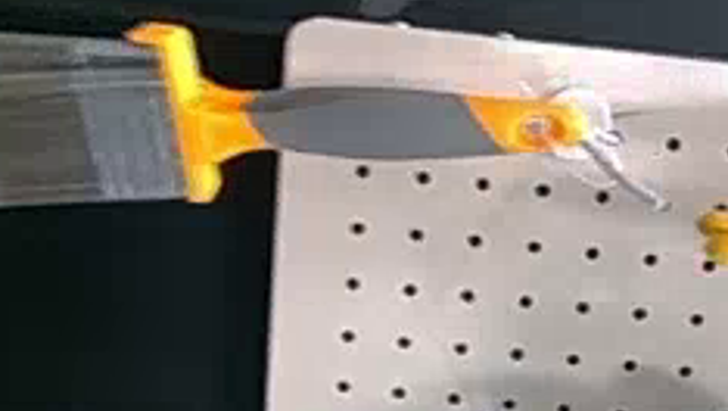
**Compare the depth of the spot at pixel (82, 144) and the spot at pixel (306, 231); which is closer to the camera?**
spot at pixel (82, 144)

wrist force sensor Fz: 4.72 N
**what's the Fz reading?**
4.72 N

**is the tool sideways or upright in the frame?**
sideways in the frame

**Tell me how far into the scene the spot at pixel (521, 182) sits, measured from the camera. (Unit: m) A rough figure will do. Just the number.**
0.32

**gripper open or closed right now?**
Can't tell, no gripper fingers are visible in this shot.

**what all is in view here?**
A wide flat-headed tool with a grey and orange handle, a pale board with rows of holes, a metal hook, and part of a yellow object at the right edge.

